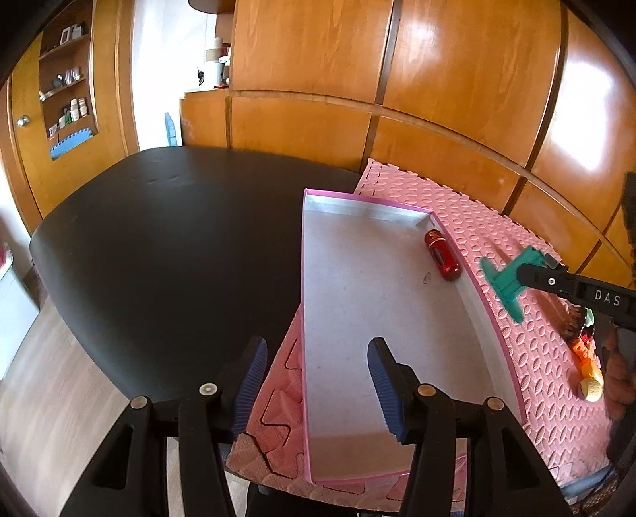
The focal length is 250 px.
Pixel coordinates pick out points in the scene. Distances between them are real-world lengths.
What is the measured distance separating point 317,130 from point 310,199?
32.9cm

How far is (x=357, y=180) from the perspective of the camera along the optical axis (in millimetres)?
480

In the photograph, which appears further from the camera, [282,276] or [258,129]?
[258,129]

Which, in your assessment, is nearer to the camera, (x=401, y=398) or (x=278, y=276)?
(x=401, y=398)

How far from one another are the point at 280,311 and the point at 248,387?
0.15 metres

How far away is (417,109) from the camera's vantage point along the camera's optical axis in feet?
1.31

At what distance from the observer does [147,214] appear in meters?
0.35

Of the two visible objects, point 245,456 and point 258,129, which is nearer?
point 245,456

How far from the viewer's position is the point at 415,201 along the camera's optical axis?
39.9 centimetres

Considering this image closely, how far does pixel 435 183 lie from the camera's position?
485 millimetres

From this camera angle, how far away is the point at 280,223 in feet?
1.12

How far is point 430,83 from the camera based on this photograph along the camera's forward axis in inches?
13.55

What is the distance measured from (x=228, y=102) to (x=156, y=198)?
352 millimetres

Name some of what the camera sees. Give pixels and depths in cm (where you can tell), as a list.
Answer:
- shiny red capsule [442,255]: 26.5 cm
- pink-rimmed tray [304,278]
- matt black tabletop [167,247]: 29.1 cm

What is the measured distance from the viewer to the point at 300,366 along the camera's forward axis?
179mm

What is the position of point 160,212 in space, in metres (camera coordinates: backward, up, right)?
(-0.349, 0.111, -0.268)

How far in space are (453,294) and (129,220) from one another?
1.674 ft

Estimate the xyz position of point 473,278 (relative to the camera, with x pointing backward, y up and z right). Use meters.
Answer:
(-0.235, -0.001, 0.177)
